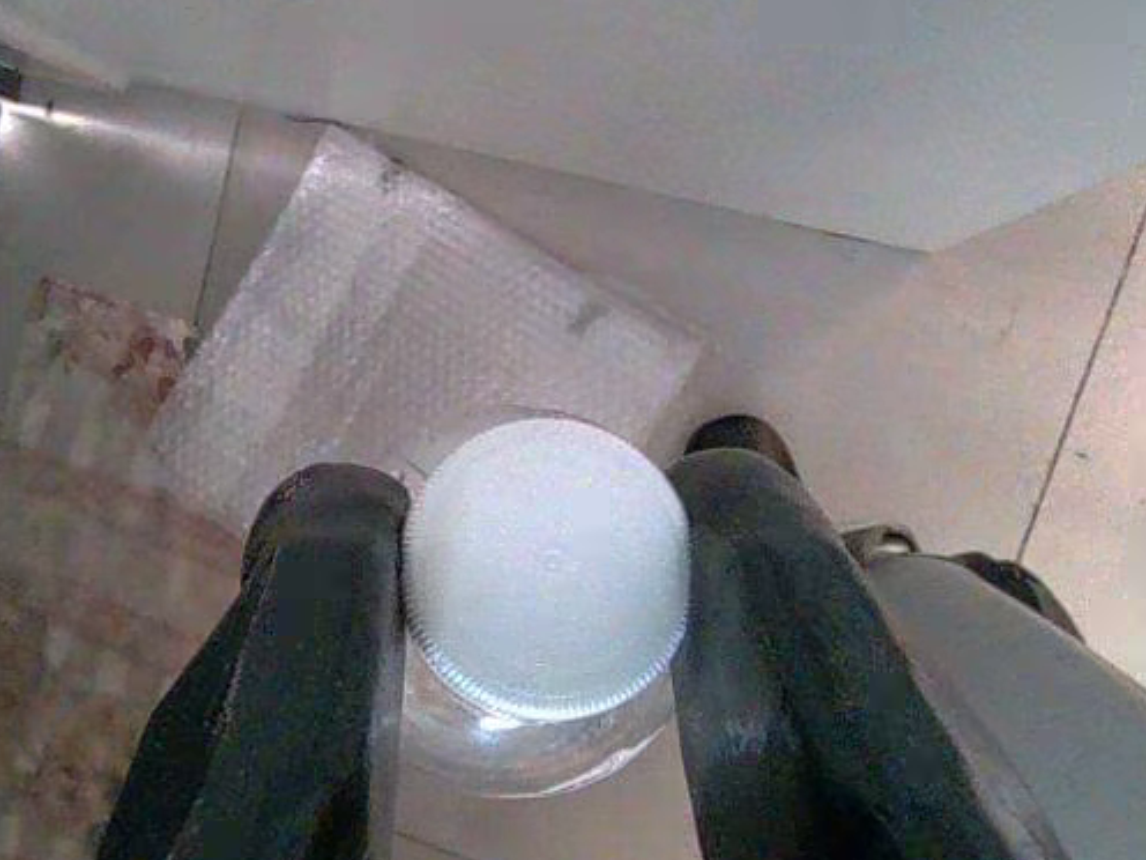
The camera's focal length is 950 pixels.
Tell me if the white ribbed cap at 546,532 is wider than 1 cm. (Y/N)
Y.
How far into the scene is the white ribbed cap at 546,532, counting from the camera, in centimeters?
8.6 cm.
